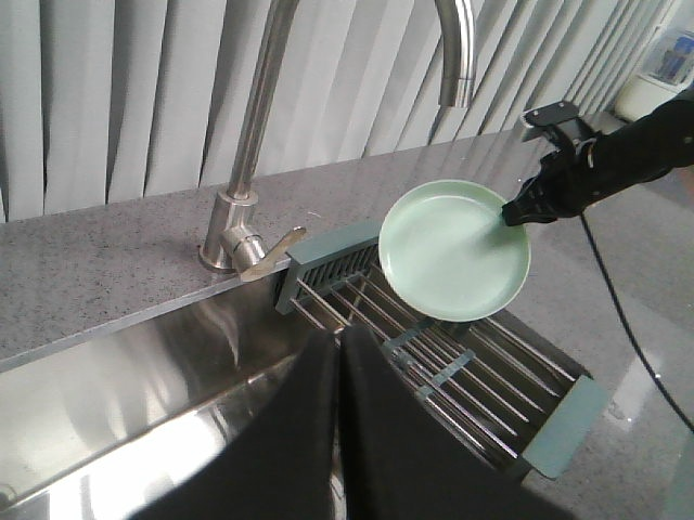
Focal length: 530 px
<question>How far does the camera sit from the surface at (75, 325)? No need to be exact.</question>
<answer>48 cm</answer>
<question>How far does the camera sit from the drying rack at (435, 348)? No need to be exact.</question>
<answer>74 cm</answer>
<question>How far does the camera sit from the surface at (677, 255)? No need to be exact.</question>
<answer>108 cm</answer>
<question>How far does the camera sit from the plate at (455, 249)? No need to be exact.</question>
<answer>61 cm</answer>
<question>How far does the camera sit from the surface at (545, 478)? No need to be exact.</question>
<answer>51 cm</answer>
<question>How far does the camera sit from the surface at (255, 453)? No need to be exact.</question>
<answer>7 cm</answer>
